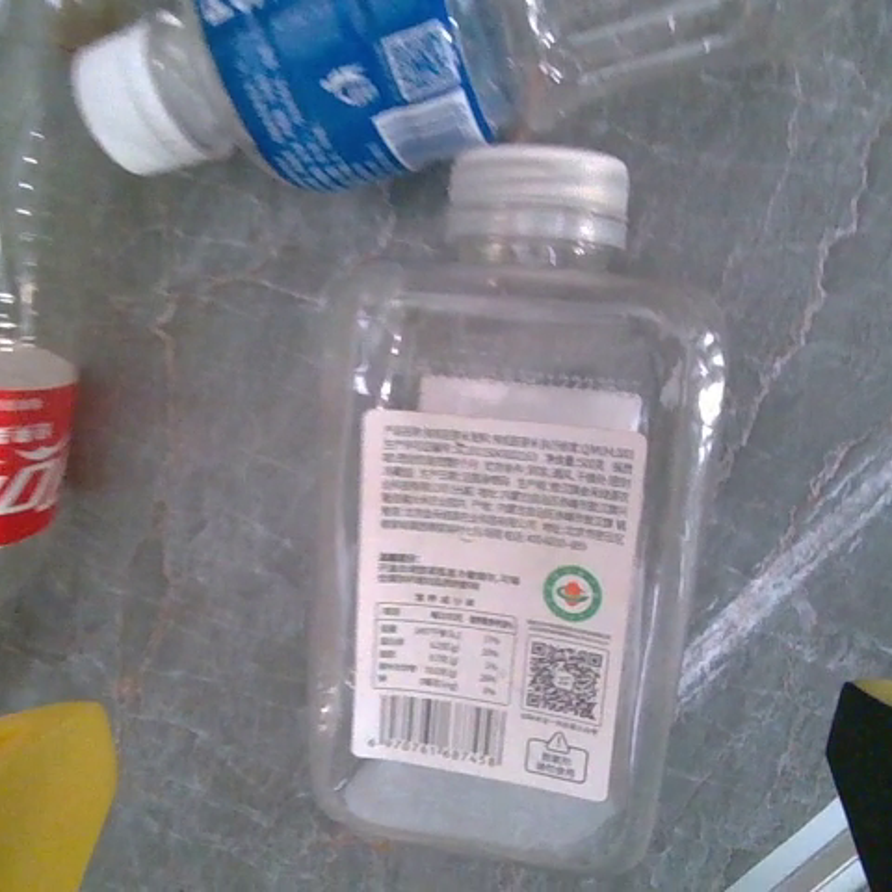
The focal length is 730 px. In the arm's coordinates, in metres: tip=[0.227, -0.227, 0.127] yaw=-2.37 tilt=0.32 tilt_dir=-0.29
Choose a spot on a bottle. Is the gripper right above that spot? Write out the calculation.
Bottle: at (524, 394)
Going straight down, the gripper lands at: (522, 550)
Offset right in the image ≈ 0.000 m
Offset up in the image ≈ 0.033 m
Image right, in the arm's axes = (cos(yaw), sin(yaw)) = (cos(-2.37), sin(-2.37)) = (-0.717, -0.697)
Image up, in the arm's axes = (-sin(yaw), cos(yaw)) = (0.697, -0.717)
Move = offset right * image right + offset up * image up = 0.000 * (-0.717, -0.697) + 0.033 * (0.697, -0.717) = (0.023, -0.024) m
New position = tip + move = (0.227, -0.227) + (0.023, -0.024) = (0.250, -0.251) m
Distance to move = sqrt(0.023^2 + (-0.024)^2) = 0.033 m
Lined up (within 0.02 m)? 0.033 >= 0.02, so no
